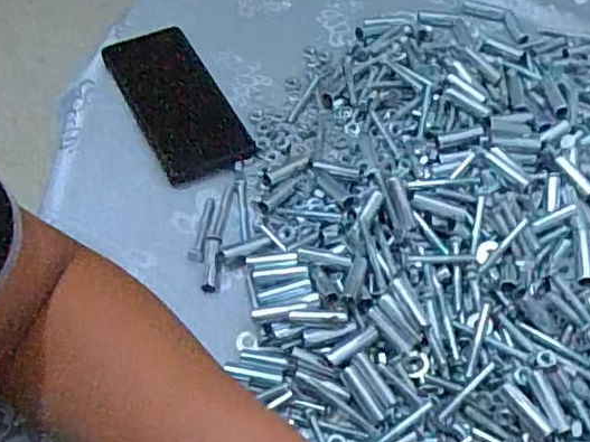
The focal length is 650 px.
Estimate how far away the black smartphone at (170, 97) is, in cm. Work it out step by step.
Edge pixels: (140, 35), (217, 173)
Real size parallel to the image plane ≈ 13.3 cm
Size in the image = √((217 − 140)² + (173 − 35)²) = 158 px
Depth = focal length × real size ÷ size in the image = 650 × 13.3 ÷ 158 = 54.7 cm
